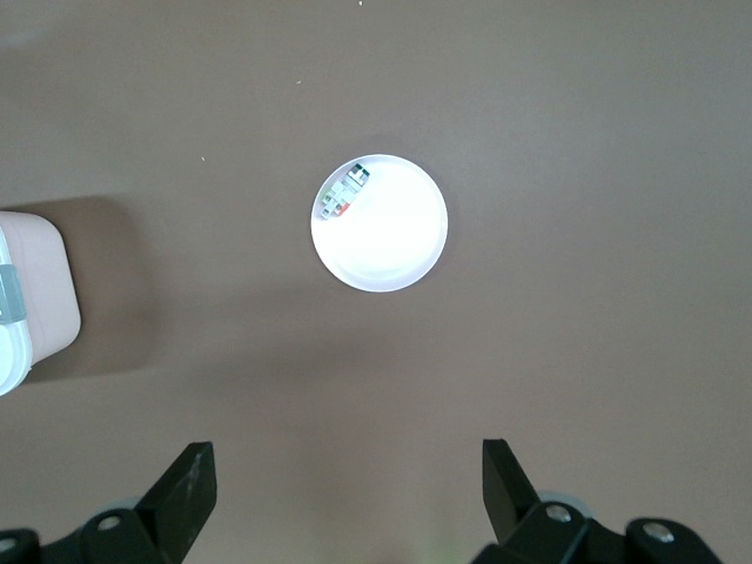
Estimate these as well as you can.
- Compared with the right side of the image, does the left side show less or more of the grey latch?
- more
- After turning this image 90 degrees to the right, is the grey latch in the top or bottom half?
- top
